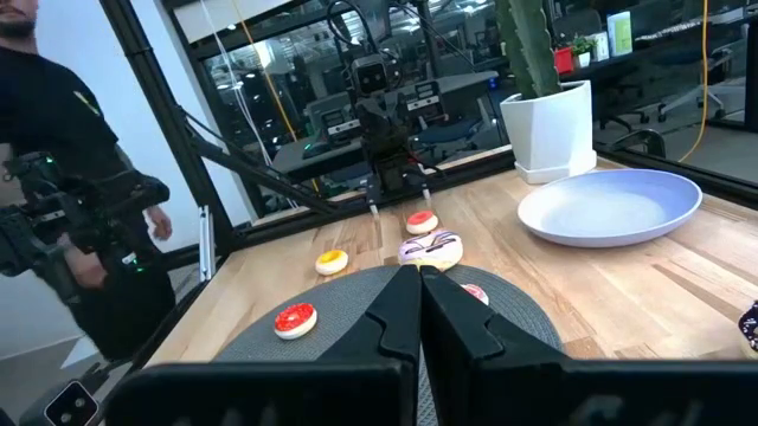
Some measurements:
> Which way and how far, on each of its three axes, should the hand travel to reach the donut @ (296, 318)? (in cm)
left 11.1 cm, then down 20.5 cm, then forward 26.7 cm
